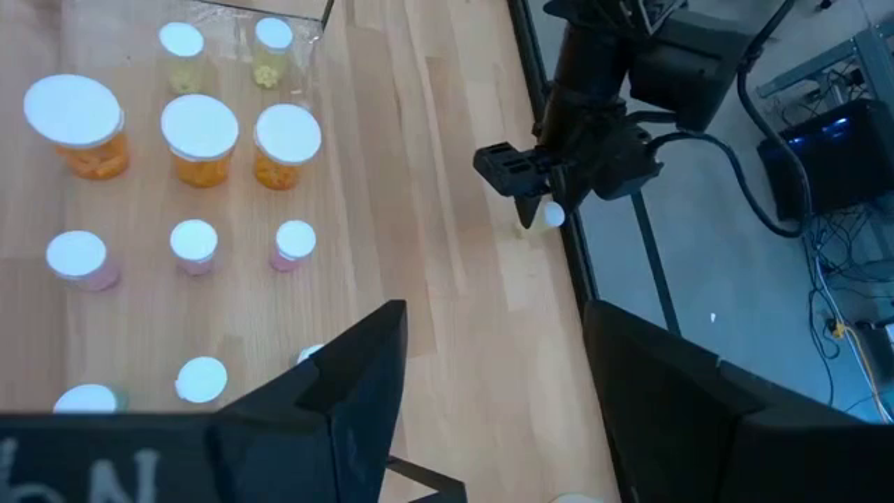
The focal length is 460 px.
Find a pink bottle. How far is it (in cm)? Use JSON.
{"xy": [296, 238], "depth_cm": 31.1}
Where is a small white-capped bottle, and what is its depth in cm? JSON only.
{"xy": [193, 235], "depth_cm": 28.3}
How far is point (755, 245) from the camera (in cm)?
218.8
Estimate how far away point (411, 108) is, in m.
0.512
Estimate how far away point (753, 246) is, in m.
2.178
